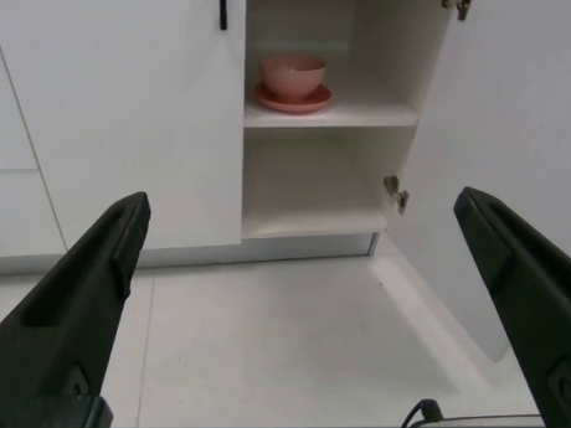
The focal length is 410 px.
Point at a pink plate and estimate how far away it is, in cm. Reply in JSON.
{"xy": [315, 101], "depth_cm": 87.1}
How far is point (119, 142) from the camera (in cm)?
77.9
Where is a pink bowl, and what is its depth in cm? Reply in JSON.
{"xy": [293, 72], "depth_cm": 82.6}
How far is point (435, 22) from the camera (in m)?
0.79
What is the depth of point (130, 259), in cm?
11.0
